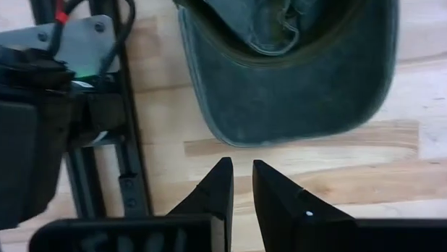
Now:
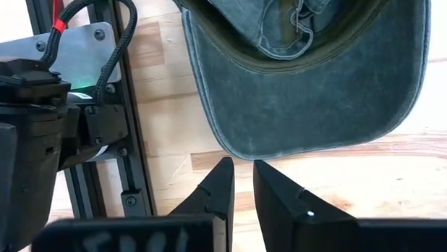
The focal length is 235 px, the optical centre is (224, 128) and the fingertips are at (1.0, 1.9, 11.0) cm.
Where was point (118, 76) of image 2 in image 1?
[117, 67]
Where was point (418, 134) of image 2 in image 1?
[389, 126]
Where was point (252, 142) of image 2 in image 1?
[242, 131]
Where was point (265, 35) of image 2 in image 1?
[255, 32]
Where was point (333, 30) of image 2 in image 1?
[317, 29]
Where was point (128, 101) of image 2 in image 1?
[126, 91]
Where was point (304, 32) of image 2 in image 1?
[290, 30]
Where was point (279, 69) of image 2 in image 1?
[267, 64]
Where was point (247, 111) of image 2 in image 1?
[238, 102]
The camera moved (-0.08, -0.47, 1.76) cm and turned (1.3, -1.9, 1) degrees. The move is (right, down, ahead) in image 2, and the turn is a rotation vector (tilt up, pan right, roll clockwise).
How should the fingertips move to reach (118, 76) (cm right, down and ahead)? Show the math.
Same point in image 1: (117, 67)
Lens distortion: small
Without the rotation = (117, 67) rotated by (-1.3, 1.9, -1) degrees = (126, 75)
Shift in x = 126 - 118 = 8 px, too small to triangulate
Depth by eye ≈ 20.8 cm
Right of the camera = (x - centre x) · depth / focal length = (118 - 224) · 20.8 / 235 = -9.4 cm
Down from the camera = (y - centre y) · depth / focal length = (76 - 128) · 20.8 / 235 = -4.6 cm
Offset = (right, down, depth) - fingertips = (-9.4, -4.6, 20.8) - (1.0, 1.9, 11.0) = (-10.4, -6.5, 9.8) cm
Between the fingers? no
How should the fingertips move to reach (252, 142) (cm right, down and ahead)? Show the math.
Same point in image 1: (242, 131)
Lens distortion: small
Without the rotation = (242, 131) rotated by (-1.3, 1.9, -1) degrees = (250, 136)
Shift in y = 136 - 142 = -6 px, too small to triangulate
Depth by eye ≈ 20.0 cm
Right of the camera = (x - centre x) · depth / focal length = (252 - 224) · 20.0 / 235 = 2.4 cm
Down from the camera = (y - centre y) · depth / focal length = (142 - 128) · 20.0 / 235 = 1.2 cm
Offset = (right, down, depth) - fingertips = (2.4, 1.2, 20.0) - (1.0, 1.9, 11.0) = (1.4, -0.7, 9.0) cm
Between the fingers? no
